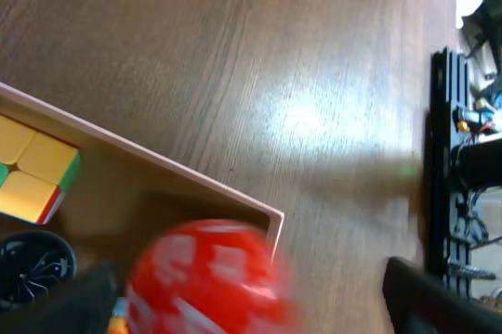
<question>My fingers vs the little multi-coloured puzzle cube at pixel (16, 165): how far apart, left to right?</question>
<answer>13.6 cm to the left</answer>
<question>From the tips of the fingers, how far forward along the approach axis is the little multi-coloured puzzle cube at pixel (16, 165)?</question>
<answer>about 8.5 cm</answer>
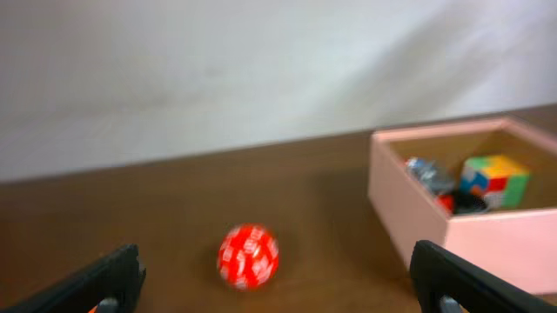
<question>My fingers vs the little multi-coloured puzzle cube at pixel (496, 177): how far apart, left to right?</question>
<answer>27.5 cm to the right</answer>
<question>From the tips of the fingers, how far forward along the approach axis is the little multi-coloured puzzle cube at pixel (496, 177)?</question>
<answer>about 23.7 cm</answer>
